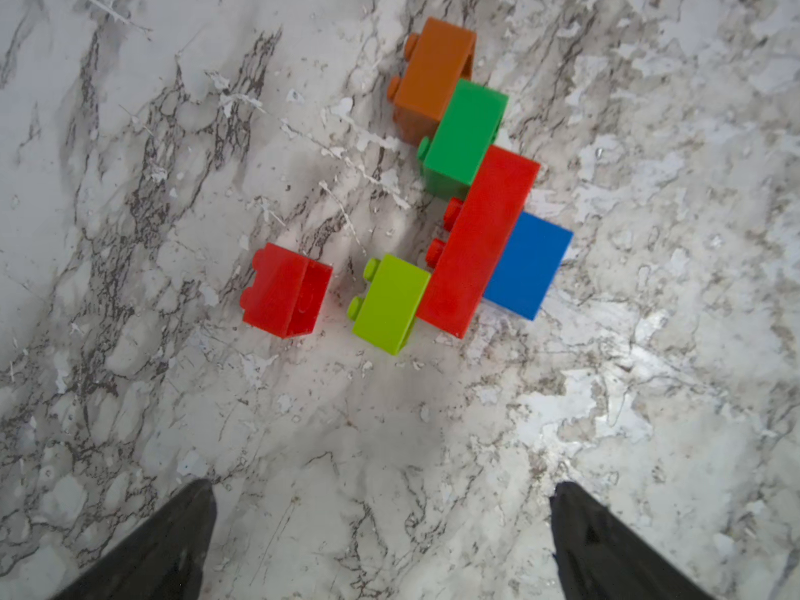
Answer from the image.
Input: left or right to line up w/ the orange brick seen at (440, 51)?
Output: right
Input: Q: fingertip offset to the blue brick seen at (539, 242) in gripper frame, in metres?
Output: 0.056 m right, 0.051 m up, 0.053 m forward
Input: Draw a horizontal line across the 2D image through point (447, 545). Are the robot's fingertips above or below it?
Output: above
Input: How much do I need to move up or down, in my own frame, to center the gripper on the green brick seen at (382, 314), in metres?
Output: 0.026 m up
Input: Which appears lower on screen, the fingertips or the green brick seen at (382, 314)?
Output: the fingertips
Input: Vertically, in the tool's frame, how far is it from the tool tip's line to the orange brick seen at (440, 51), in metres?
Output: 0.108 m up
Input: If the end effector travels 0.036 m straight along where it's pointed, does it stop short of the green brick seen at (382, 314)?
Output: yes
